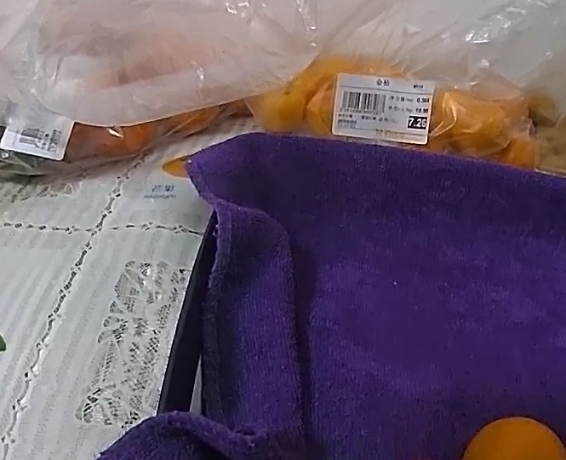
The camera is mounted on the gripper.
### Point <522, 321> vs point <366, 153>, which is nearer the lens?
Point <522, 321>, by the look of it.

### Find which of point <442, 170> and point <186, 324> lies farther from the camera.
That would be point <442, 170>.

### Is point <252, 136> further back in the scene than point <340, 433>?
Yes.

